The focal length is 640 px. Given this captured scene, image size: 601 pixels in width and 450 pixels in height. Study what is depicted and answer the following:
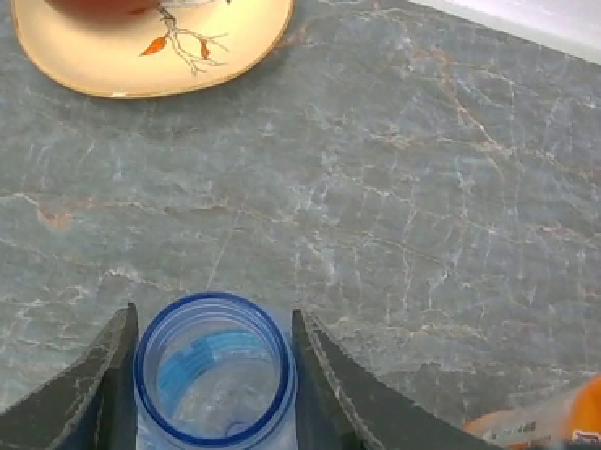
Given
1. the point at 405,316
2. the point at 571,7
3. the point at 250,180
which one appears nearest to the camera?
the point at 405,316

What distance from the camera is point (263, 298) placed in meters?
0.372

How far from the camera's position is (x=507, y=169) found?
0.426 m

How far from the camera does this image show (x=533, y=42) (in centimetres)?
47.5

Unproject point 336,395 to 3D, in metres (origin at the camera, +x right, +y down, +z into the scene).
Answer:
(0.005, 0.026, 0.095)

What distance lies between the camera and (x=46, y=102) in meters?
0.417

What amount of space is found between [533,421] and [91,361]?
0.188 metres

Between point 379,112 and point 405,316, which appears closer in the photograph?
point 405,316

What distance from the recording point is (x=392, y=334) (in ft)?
1.216

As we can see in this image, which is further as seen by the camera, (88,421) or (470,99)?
(470,99)

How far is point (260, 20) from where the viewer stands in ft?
1.431

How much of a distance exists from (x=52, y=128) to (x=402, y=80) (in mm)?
241

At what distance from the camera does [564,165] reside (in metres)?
0.431

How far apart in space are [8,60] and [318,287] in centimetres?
27.0

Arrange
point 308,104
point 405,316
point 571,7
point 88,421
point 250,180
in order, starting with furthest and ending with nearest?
point 571,7 → point 308,104 → point 250,180 → point 405,316 → point 88,421

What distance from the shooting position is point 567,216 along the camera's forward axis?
0.415m

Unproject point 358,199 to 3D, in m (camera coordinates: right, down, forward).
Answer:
(0.036, -0.016, 0.406)

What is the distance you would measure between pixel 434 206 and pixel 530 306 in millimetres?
81

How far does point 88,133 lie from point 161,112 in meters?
0.051

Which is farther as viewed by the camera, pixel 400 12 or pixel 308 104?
pixel 400 12

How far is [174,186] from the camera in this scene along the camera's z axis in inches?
15.67

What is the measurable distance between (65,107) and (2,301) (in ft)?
0.461

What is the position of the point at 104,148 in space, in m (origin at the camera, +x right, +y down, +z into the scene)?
(-0.129, -0.051, 0.406)
